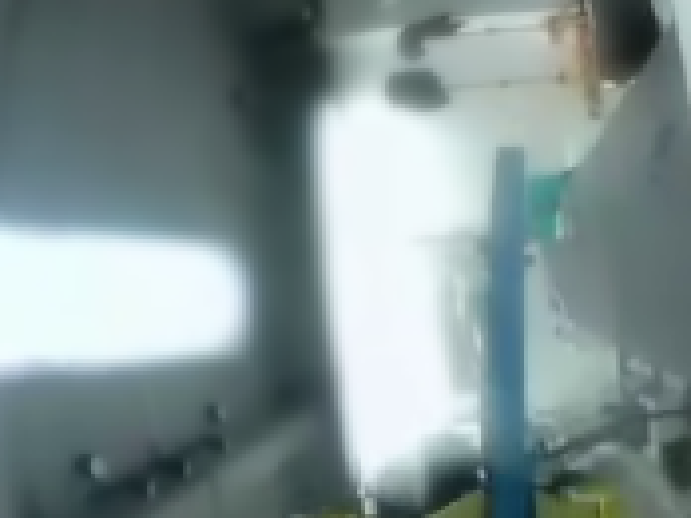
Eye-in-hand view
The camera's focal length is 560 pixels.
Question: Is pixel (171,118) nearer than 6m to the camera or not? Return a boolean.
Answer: True

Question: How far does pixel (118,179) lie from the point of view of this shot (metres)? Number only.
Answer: 3.20

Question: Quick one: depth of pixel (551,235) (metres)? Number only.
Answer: 2.68

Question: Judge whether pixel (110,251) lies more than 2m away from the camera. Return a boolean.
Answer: True

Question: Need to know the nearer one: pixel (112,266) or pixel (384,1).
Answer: pixel (112,266)

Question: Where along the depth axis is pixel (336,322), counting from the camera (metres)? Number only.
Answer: 4.82

